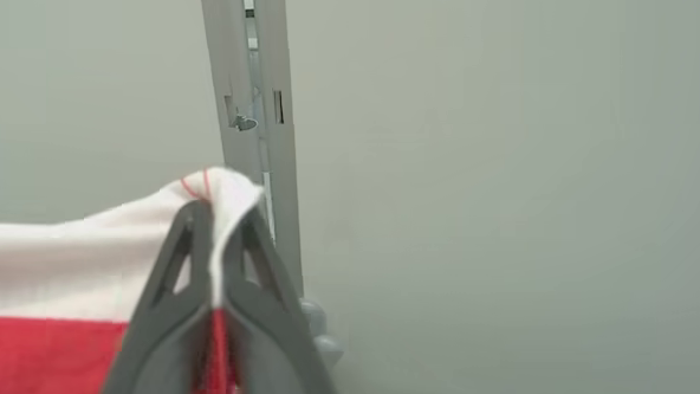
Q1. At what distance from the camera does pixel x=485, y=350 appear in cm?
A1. 70.8 centimeters

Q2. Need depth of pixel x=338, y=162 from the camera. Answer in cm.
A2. 60.7 centimeters

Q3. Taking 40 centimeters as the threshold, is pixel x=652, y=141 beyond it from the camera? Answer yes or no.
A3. yes

